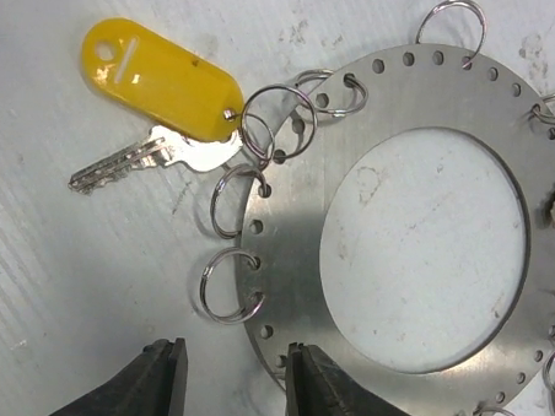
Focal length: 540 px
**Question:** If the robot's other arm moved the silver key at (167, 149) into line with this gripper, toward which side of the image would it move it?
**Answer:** right

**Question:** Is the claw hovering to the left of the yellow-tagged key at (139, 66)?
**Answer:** no

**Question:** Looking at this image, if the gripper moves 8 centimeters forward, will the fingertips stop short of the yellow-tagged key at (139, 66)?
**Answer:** no

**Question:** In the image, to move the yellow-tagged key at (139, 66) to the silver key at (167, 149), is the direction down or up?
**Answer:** down

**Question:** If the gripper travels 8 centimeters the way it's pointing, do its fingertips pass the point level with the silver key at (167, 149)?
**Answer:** yes

